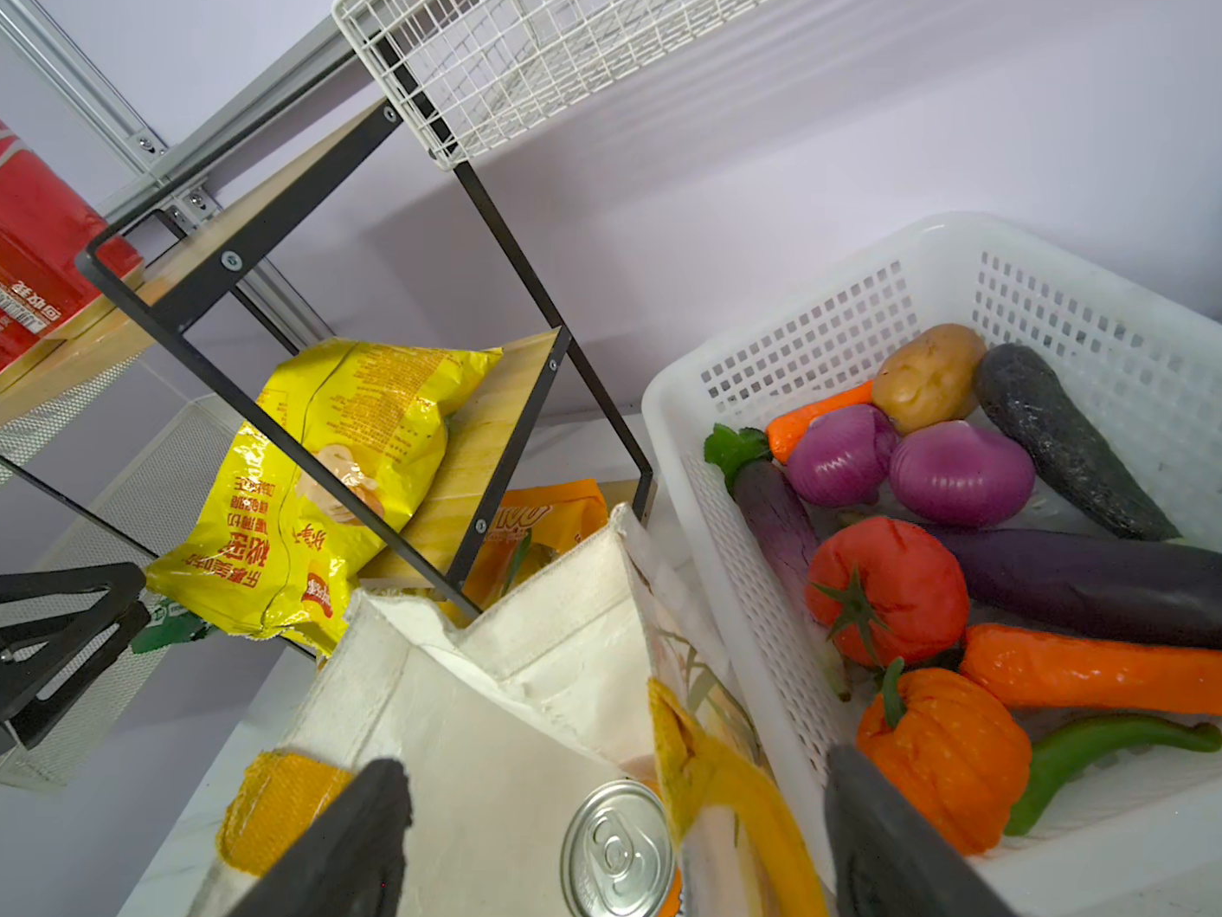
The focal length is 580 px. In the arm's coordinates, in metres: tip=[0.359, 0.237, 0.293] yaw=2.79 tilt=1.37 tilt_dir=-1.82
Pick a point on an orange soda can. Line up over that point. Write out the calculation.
Orange soda can: pixel (620, 874)
Spot straight below the gripper: (750, 906)
Gap right in the picture ~ -0.077 m
Gap up in the picture ~ 0.039 m
Picture right, in the arm's axes = (cos(yaw), sin(yaw)) = (cos(2.79), sin(2.79)) = (-0.939, 0.344)
Picture up, in the arm's axes = (-sin(yaw), cos(yaw)) = (-0.344, -0.939)
Move = gap right * picture right + gap up * picture up = -0.077 * (-0.939, 0.344) + 0.039 * (-0.344, -0.939) = (0.059, -0.063) m
Target = tip + move = (0.359, 0.237) + (0.059, -0.063) = (0.418, 0.174) m
Length of the move = sqrt(0.059**2 + (-0.063)**2) = 0.086 m
Lined up before the move (within 0.02 m)? 0.086 >= 0.02, so no
